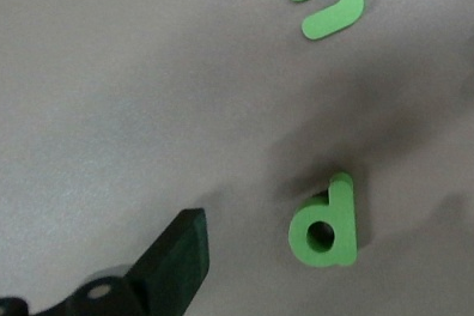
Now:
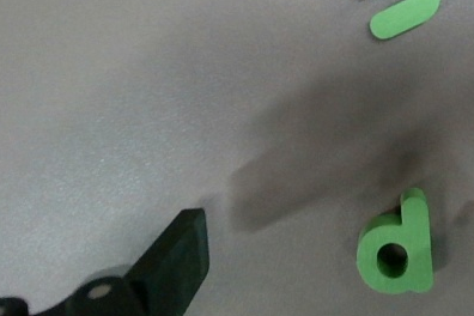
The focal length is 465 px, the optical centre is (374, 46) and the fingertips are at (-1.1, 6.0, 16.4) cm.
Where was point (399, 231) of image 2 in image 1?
[326, 211]
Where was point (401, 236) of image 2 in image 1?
[328, 215]
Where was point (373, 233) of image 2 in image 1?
[303, 212]
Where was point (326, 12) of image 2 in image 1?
[265, 14]
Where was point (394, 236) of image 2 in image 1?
[322, 215]
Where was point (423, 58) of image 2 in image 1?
[350, 56]
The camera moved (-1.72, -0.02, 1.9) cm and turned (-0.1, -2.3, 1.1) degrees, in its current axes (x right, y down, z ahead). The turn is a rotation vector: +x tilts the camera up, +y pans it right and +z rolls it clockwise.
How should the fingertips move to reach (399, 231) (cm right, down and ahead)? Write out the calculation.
In image 1: (326, 211)
Lens distortion: small
With the camera's turn undone = (326, 211) rotated by (0.1, 2.3, -1.1) degrees = (348, 210)
Parallax in x = 348 - 399 = -51 px
Pixels from centre = 348 - 374 = -26 px
Depth = (focal length * move right - pixels from centre * move ahead) / parallax = (465 * (-1.72) - (-26) * 1.9) / (-51) = (-799.8 - (-49.4)) / (-51) = -750.4 / (-51) = 14.7 cm
Right of the camera = (x - centre x) * depth / focal length = (399 - 374) * 14.7 / 465 = 0.8 cm
Down from the camera = (y - centre y) * depth / focal length = (231 - 46) * 14.7 / 465 = 5.8 cm
Offset = (right, down, depth) - fingertips = (0.8, 5.8, 14.7) - (-1.1, 6.0, 16.4) = (1.9, -0.2, -1.7) cm
Between the fingers? yes
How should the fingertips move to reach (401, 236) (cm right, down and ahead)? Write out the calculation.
In image 1: (328, 215)
Lens distortion: small
With the camera's turn undone = (328, 215) rotated by (0.1, 2.3, -1.1) degrees = (350, 214)
Parallax in x = 350 - 401 = -51 px
Pixels from centre = 350 - 374 = -24 px
Depth = (focal length * move right - pixels from centre * move ahead) / parallax = (465 * (-1.72) - (-24) * 1.9) / (-51) = (-799.8 - (-45.6)) / (-51) = -754.2 / (-51) = 14.8 cm
Right of the camera = (x - centre x) * depth / focal length = (401 - 374) * 14.8 / 465 = 0.9 cm
Down from the camera = (y - centre y) * depth / focal length = (236 - 46) * 14.8 / 465 = 6.0 cm
Offset = (right, down, depth) - fingertips = (0.9, 6.0, 14.8) - (-1.1, 6.0, 16.4) = (2.0, 0.0, -1.6) cm
Between the fingers? yes
